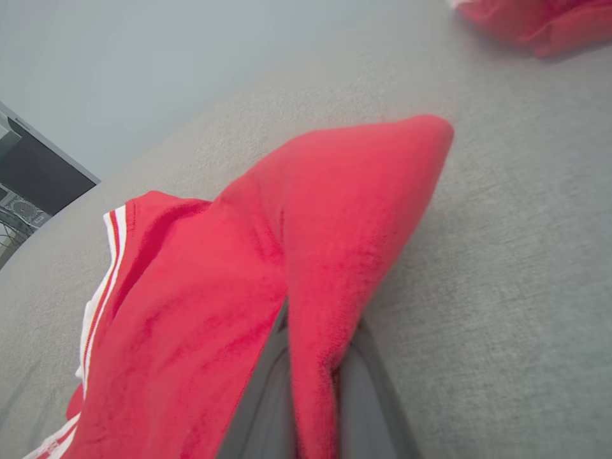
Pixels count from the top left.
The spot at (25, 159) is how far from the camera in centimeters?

108.2 cm

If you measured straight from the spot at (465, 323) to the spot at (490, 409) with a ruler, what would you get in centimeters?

2.7 cm

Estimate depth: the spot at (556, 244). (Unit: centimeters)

10.5 cm

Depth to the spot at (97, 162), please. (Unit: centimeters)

80.4 cm

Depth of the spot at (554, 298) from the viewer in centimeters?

9.8 cm

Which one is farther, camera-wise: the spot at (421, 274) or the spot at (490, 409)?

the spot at (421, 274)

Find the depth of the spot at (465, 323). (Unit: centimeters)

10.8 cm

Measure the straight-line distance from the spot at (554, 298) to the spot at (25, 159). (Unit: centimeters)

146.0 cm

